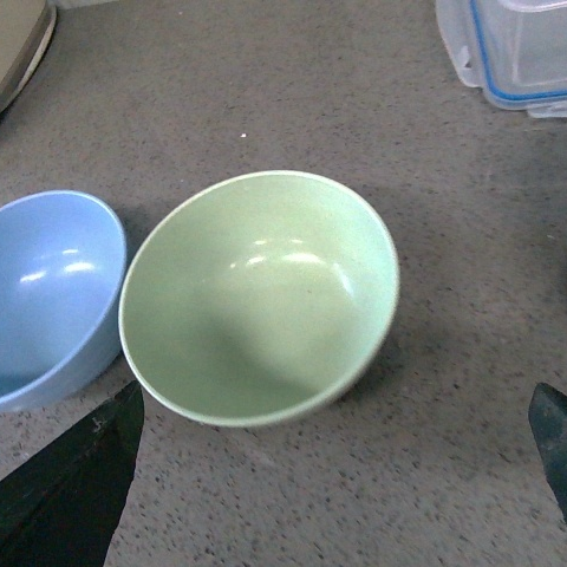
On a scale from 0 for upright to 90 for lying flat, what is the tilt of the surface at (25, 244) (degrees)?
26
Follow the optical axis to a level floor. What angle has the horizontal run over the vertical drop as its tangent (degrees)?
33
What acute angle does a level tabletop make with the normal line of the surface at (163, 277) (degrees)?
25
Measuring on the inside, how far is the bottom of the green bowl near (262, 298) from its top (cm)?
5.6
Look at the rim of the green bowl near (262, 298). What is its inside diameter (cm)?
12.7
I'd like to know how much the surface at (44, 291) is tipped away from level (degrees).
30
